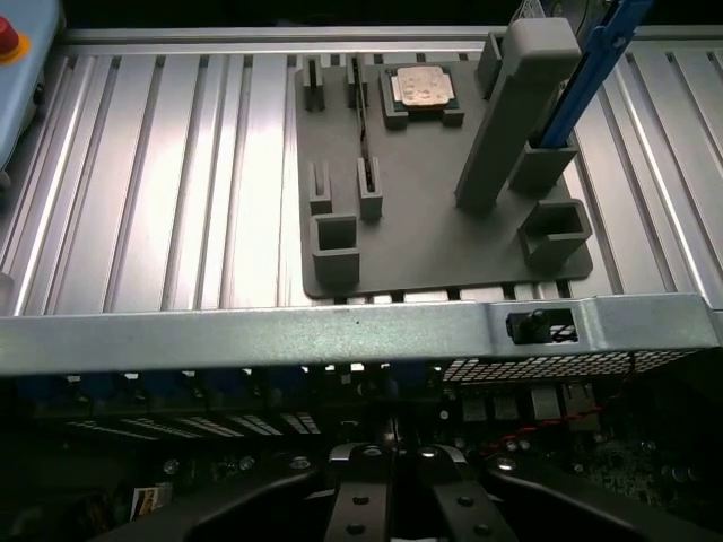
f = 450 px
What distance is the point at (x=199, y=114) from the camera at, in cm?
Approximately 38.7 cm.
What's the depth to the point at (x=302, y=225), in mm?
Approximately 336 mm.
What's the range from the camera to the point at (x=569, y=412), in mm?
Approximately 235 mm.
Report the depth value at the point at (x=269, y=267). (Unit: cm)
Approximately 32.4 cm.
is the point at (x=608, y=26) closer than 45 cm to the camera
Yep.
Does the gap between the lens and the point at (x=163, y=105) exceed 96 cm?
Nope.
